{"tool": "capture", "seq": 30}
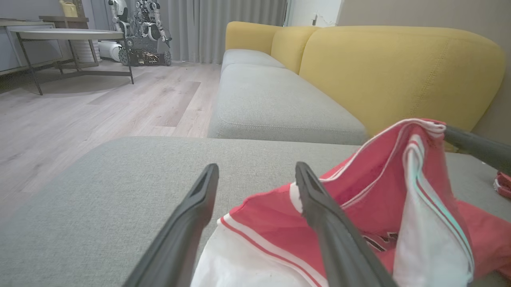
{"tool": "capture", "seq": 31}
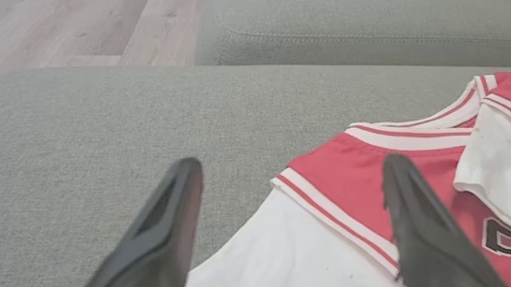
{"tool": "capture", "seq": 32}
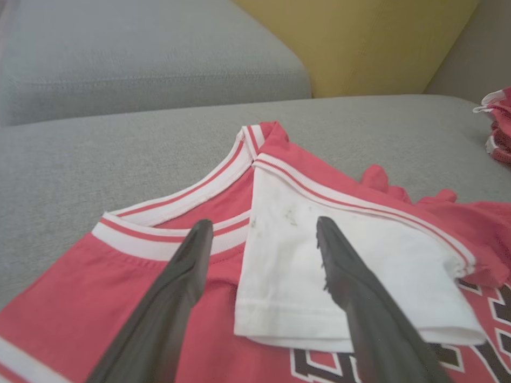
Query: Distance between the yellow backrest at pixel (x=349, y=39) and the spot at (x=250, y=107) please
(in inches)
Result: 14in
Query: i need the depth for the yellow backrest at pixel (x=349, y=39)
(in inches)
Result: 21in
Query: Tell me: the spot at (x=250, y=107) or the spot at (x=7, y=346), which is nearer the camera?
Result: the spot at (x=7, y=346)
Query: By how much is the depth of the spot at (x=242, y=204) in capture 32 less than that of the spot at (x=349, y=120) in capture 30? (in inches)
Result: 20in
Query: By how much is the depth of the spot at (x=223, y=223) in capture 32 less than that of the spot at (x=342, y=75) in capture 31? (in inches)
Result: 11in
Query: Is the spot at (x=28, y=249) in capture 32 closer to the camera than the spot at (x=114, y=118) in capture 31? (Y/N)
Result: Y
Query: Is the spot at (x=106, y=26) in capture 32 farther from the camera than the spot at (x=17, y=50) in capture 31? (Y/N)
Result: N
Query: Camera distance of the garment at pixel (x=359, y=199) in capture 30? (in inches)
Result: 7in
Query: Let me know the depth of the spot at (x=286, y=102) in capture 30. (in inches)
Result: 29in
